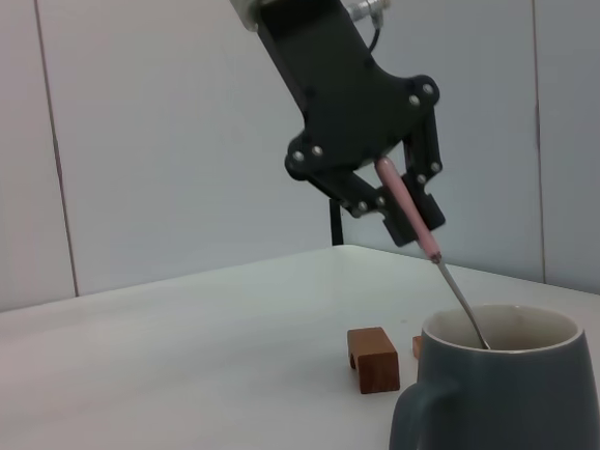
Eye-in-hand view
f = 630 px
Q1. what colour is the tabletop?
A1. White

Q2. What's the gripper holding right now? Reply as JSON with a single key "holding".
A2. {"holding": "thin metal tool with a pink handle"}

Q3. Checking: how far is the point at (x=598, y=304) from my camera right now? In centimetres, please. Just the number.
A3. 64.0

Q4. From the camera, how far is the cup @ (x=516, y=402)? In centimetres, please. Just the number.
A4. 28.5

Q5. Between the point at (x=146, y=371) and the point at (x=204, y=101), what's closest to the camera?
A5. point at (x=146, y=371)

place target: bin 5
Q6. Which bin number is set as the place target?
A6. The place target is bin 5.

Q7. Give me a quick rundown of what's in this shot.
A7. A dark robot gripper is reaching down over a white table, holding a thin tool with a pink handle whose metal end goes into a dark blue-grey mug. A brown block sits on the table beside the mug, with part of another reddish-brown piece behind it. Pale panels form the background.

